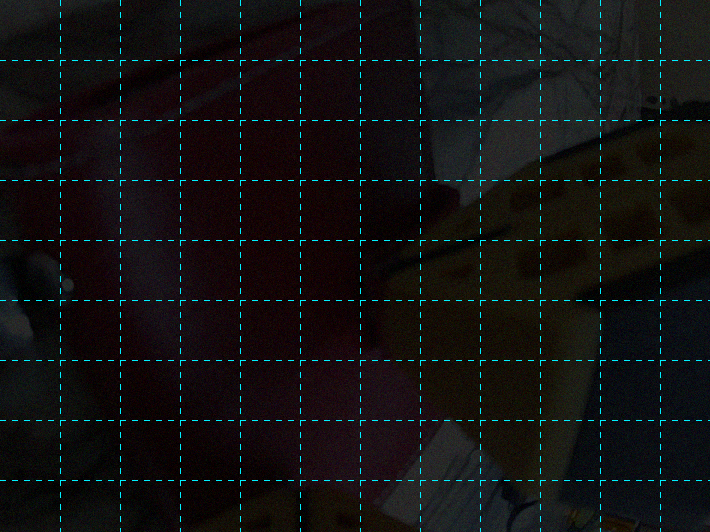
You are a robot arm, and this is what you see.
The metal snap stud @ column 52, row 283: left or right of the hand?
left

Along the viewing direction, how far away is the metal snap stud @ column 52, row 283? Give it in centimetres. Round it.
6

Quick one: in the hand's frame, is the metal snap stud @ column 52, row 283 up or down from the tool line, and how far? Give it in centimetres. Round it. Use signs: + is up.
5

